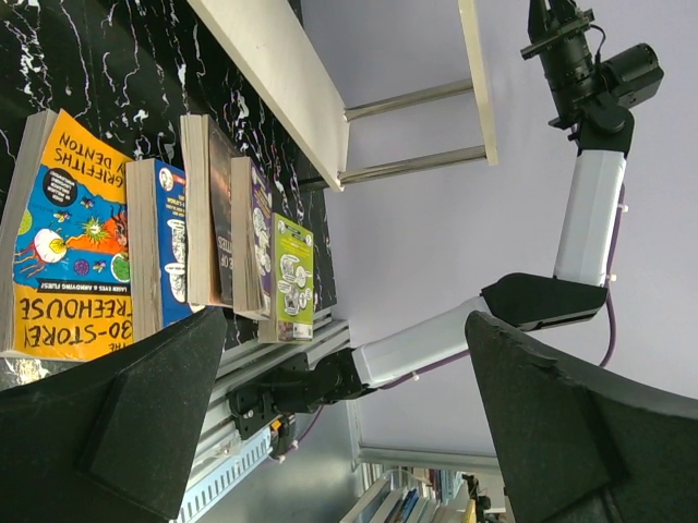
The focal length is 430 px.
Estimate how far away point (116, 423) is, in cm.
8.1
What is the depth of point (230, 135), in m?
0.608
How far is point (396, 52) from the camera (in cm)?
83.9
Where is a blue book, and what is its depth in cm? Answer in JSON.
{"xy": [156, 184], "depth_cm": 40.7}
